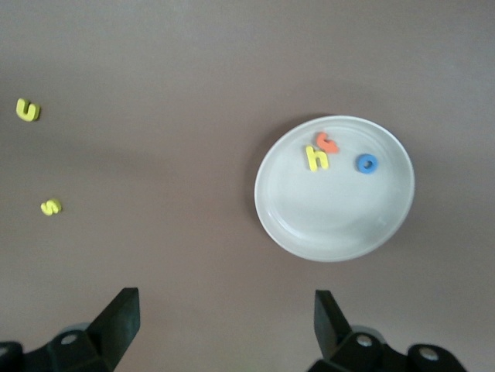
The along-axis distance from the fingertips to the beige plate at [335, 225] works out to 0.251 meters.
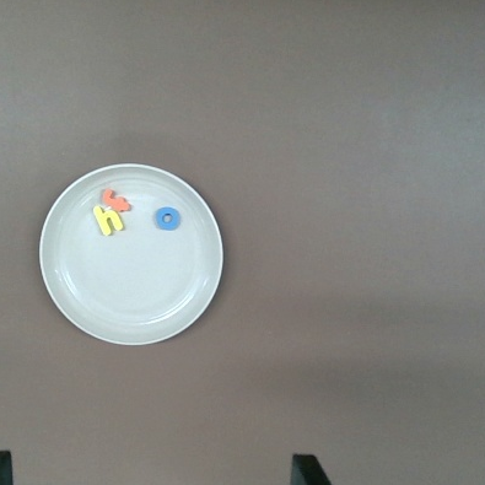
The along-axis distance from the fingertips to the beige plate at [133, 290] works out to 0.387 meters.
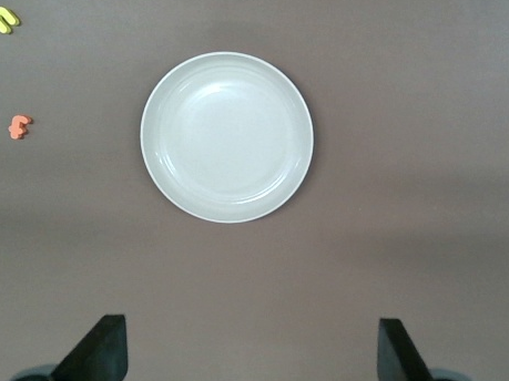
The along-axis distance from the fingertips to the beige plate at [227, 136] works out to 0.359 meters.
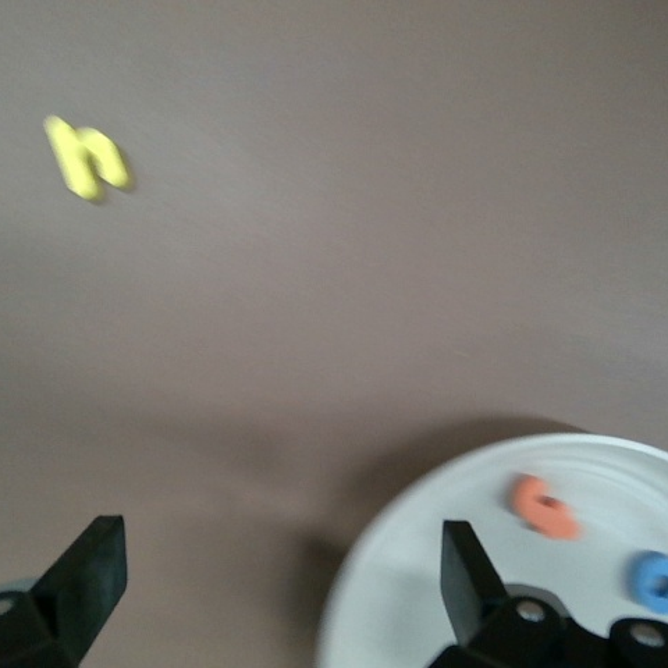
The along-axis distance from the fingertips to the beige plate at [654, 480] works out to 0.059 meters.
